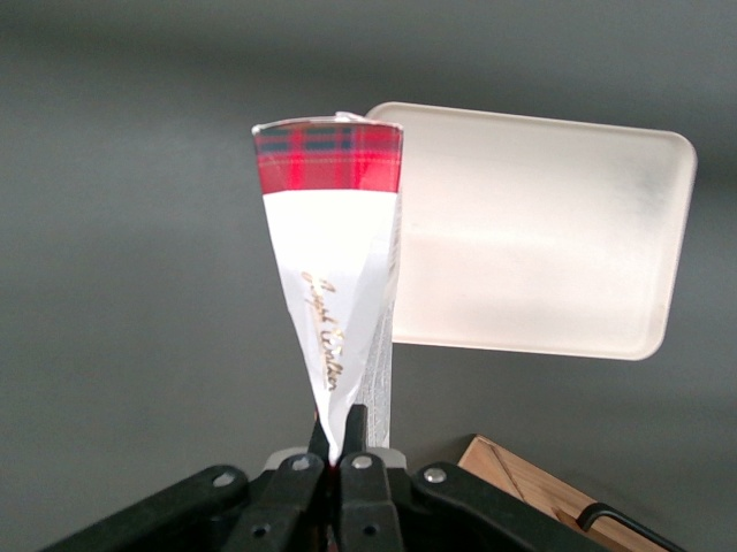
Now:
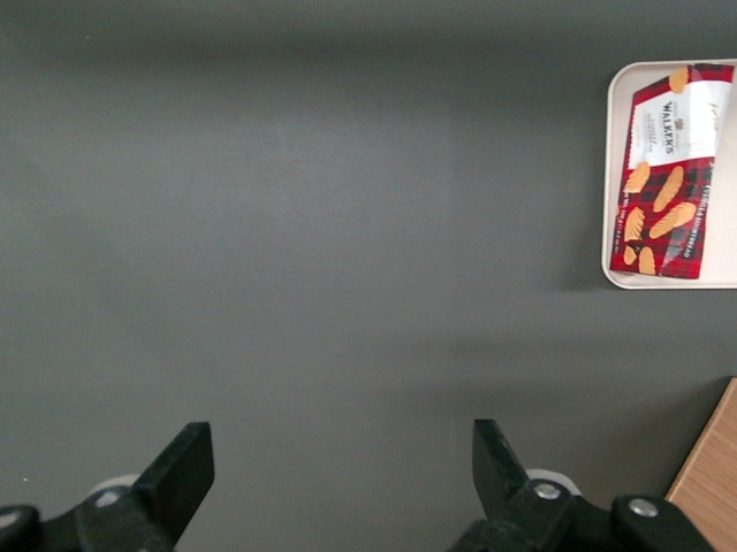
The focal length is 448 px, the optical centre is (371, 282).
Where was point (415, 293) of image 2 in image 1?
[149, 326]
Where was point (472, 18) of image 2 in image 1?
[220, 30]
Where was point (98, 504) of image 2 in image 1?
on the gripper
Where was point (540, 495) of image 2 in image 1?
on the gripper
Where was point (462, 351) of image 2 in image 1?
[200, 390]
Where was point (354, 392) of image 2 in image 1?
[81, 426]
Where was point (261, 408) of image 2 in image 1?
out of view
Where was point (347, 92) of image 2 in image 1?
[76, 95]
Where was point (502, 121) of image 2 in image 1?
[250, 148]
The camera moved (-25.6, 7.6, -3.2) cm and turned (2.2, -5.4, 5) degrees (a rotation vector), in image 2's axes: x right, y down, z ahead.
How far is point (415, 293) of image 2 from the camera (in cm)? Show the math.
Match in image 1: (149, 326)
Lens distortion: small
Without the rotation = (149, 326) rotated by (-2.2, 5.4, -5) degrees = (204, 358)
Disparity in x = 204 - 415 = -211 px
Pixels from centre = 204 - 371 = -167 px
Depth = (focal length * move right - pixels from centre * move ahead) / disparity = (448 * (-25.6) - (-167) * (-3.2)) / (-211) = (-11468.8 - 534.4) / (-211) = -12003.2 / (-211) = 56.9 cm
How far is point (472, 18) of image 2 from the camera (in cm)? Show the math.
Match in image 1: (220, 30)
Lens distortion: small
Without the rotation = (220, 30) rotated by (-2.2, 5.4, -5) degrees = (249, 70)
Disparity in x = 249 - 472 = -223 px
Pixels from centre = 249 - 371 = -122 px
Depth = (focal length * move right - pixels from centre * move ahead) / disparity = (448 * (-25.6) - (-122) * (-3.2)) / (-223) = (-11468.8 - 390.4) / (-223) = -11859.2 / (-223) = 53.2 cm
